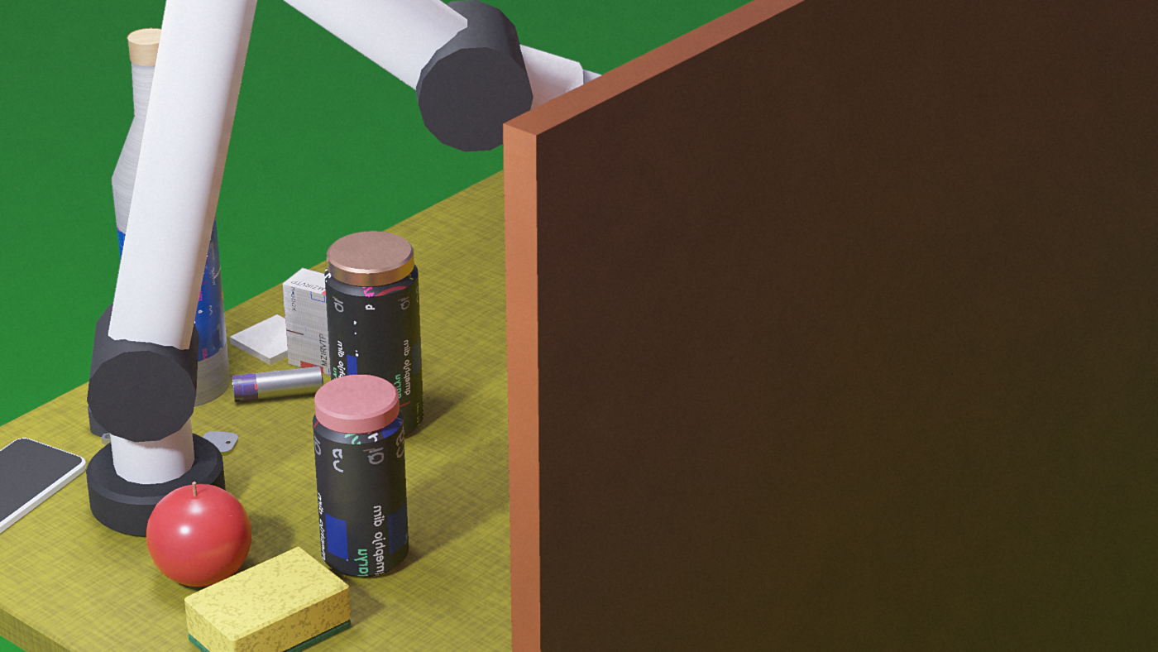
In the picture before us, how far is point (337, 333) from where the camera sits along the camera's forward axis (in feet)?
5.73

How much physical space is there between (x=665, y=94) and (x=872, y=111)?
0.21m

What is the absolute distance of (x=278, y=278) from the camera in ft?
11.11

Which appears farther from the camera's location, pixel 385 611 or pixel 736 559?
pixel 385 611

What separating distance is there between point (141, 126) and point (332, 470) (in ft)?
1.08

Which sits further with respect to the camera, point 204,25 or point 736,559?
point 204,25

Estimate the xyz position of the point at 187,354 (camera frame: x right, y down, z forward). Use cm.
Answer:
(-27.7, 2.0, 164.0)

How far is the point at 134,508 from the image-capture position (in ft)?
5.46

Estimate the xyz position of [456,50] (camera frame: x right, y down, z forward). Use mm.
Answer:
(-80, -180, 1508)

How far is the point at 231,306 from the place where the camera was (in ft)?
10.88

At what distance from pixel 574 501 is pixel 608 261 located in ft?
0.43

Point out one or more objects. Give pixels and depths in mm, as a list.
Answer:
- sponge (270, 607): 1547 mm

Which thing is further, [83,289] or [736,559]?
[83,289]

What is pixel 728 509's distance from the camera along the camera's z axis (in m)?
1.32

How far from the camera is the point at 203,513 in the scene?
1.59m

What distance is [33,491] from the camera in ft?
5.63

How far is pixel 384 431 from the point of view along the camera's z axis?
1583mm

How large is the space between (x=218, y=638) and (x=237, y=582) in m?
0.05
